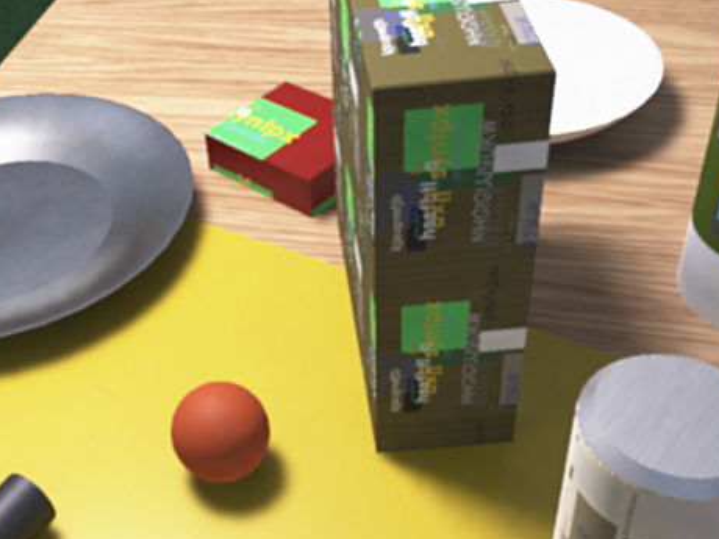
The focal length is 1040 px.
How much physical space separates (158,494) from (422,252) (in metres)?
0.161

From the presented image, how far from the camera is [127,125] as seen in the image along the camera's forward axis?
0.631 meters

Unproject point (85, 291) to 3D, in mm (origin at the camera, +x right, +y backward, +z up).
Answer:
(-139, -517, -11)

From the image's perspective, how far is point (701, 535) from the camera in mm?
292

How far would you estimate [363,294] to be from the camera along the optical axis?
44.9cm

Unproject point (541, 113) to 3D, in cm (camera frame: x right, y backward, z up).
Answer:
(6.0, -35.3, 5.2)

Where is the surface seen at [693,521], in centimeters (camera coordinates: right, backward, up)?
(8.7, -28.7, -6.7)

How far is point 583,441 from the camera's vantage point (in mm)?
298

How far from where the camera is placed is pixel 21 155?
633 mm

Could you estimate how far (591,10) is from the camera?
27.59 inches

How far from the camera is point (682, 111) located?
26.10 inches

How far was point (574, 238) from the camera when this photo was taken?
57.2cm

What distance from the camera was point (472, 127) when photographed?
0.353 metres
